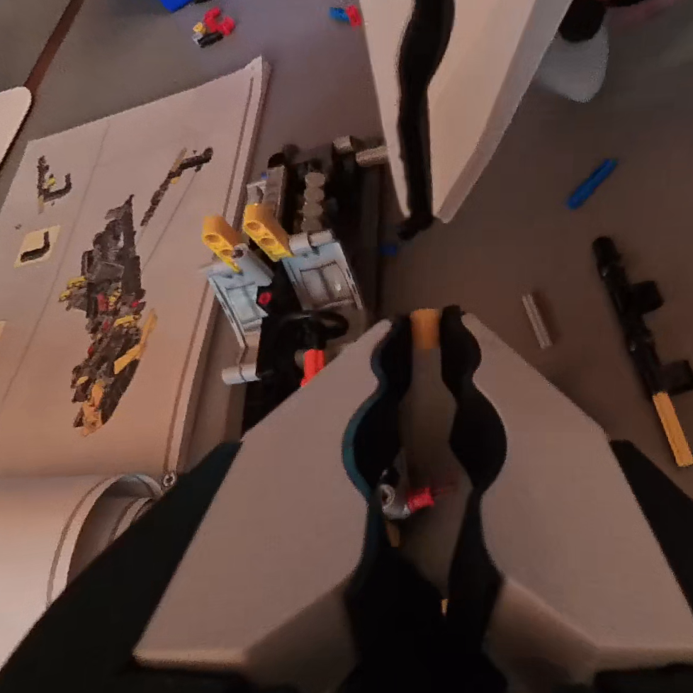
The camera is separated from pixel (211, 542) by 8.0 cm.
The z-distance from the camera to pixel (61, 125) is 44.5 cm.
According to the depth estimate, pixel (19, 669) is 6.6 cm from the camera.
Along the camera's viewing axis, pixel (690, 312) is 17.7 cm out.
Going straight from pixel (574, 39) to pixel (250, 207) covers 10.9 cm.
